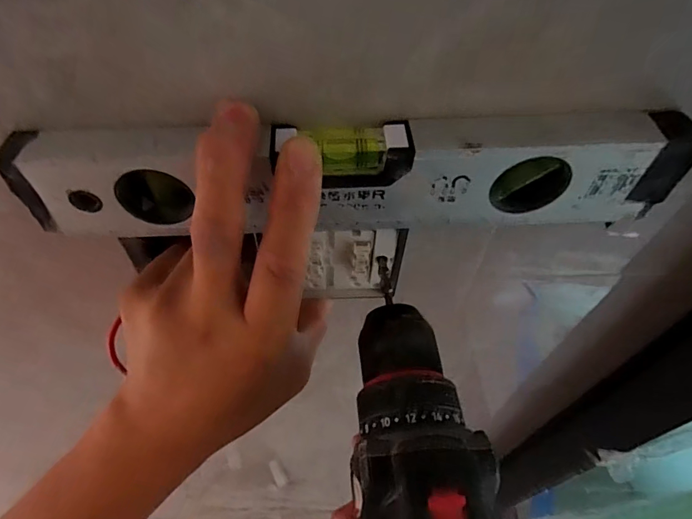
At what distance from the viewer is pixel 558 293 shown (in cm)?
64.6

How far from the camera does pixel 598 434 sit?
0.460m

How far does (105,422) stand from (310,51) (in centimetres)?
20.8

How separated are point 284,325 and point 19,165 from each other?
0.421 feet

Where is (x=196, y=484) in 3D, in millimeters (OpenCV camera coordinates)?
(-452, 679, 1305)

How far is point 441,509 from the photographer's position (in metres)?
0.165

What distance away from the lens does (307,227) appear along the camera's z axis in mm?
178

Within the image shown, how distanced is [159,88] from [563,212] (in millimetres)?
189

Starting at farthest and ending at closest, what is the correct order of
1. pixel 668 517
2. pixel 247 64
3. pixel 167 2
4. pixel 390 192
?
pixel 668 517, pixel 390 192, pixel 247 64, pixel 167 2

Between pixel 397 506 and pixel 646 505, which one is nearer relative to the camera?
pixel 397 506

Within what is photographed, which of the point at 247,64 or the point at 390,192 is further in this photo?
the point at 390,192

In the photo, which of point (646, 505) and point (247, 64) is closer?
point (247, 64)

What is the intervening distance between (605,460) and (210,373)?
422 mm

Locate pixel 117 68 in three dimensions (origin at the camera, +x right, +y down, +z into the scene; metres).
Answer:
(-0.090, -0.075, 0.168)

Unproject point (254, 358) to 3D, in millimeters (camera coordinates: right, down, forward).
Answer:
(-41, 44, 193)

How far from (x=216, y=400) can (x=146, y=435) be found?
0.049 m

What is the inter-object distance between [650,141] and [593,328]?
1.041 ft

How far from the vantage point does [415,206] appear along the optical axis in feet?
0.679

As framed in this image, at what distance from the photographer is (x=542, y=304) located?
0.662 m

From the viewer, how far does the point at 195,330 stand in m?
0.189

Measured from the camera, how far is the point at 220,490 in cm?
131.6

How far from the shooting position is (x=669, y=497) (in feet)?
4.364

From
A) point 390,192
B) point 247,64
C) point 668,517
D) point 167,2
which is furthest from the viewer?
point 668,517
